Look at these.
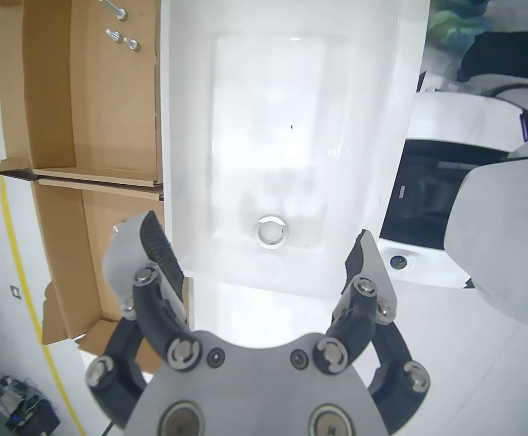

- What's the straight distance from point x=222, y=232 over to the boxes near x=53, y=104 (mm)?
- 322 millimeters
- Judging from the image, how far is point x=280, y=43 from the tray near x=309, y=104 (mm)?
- 79 millimeters
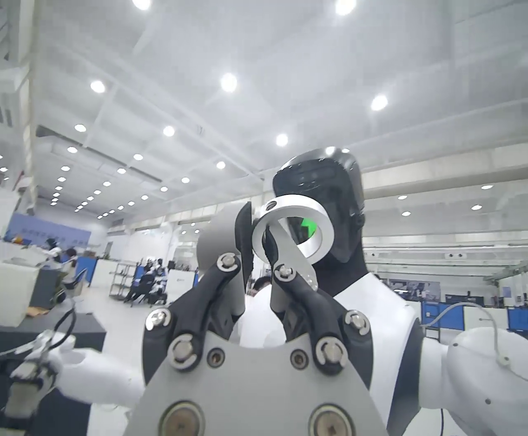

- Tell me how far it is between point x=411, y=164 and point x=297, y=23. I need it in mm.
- 3401 millimeters
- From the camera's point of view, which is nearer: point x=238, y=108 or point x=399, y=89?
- point x=399, y=89
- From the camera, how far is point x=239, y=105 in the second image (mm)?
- 3366 millimeters
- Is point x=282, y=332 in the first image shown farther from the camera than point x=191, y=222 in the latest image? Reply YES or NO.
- NO
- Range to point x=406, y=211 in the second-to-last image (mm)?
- 645 millimeters
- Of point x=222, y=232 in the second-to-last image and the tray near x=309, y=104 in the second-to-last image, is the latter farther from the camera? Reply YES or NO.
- NO
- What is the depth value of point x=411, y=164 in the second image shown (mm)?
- 3919 millimeters
